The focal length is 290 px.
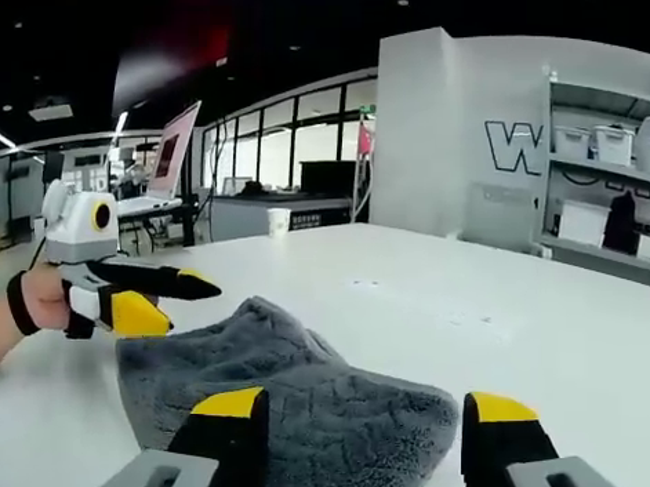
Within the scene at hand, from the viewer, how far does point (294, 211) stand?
2513 mm

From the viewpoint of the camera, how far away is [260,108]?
17.226 feet

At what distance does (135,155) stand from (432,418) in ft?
23.580

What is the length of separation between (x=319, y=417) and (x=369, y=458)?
0.039 meters

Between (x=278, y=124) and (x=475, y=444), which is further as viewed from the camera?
(x=278, y=124)

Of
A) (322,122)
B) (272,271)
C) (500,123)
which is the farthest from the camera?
(322,122)

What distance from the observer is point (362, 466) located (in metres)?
0.104

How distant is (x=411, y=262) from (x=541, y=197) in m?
1.514

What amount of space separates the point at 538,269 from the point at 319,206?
220.0 centimetres

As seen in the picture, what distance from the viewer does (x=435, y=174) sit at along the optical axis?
2435mm

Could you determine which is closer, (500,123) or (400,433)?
(400,433)

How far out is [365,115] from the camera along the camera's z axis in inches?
139.34

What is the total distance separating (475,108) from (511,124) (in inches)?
15.07

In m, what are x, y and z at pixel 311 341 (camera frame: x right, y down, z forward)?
(-0.012, 0.078, 0.225)

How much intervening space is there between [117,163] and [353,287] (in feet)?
22.753

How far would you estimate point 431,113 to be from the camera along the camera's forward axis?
2.346 meters

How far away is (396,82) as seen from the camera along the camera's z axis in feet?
8.224

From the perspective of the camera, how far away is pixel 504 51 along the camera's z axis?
1.923m

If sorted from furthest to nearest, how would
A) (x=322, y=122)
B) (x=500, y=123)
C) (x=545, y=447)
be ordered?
(x=322, y=122), (x=500, y=123), (x=545, y=447)

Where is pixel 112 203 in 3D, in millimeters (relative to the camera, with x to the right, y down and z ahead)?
(-218, -44, 237)

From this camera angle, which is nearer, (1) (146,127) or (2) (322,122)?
(2) (322,122)

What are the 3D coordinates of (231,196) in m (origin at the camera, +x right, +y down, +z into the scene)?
(-0.947, -0.475, 2.804)

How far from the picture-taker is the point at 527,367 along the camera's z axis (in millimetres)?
237
